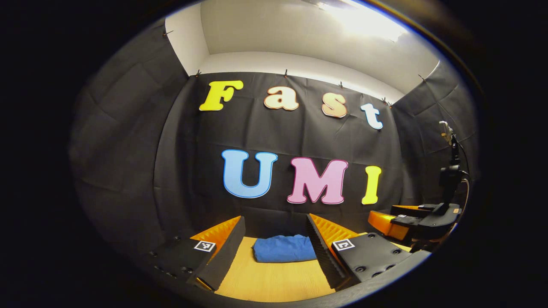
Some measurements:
camera to point (257, 170) distance pls
Give it in inches.
Answer:
27.3 inches
Is point (321, 201) located more distant from the camera compared to point (256, 82)?
Answer:
no
Between point (228, 146) and point (256, 82), what's the distance in inches?
Answer:
20.2 inches
Depth reading at point (228, 146) in inches?
Answer:
28.2 inches
What distance is there between point (301, 150) and point (194, 117) in inches?
Answer:
27.7 inches
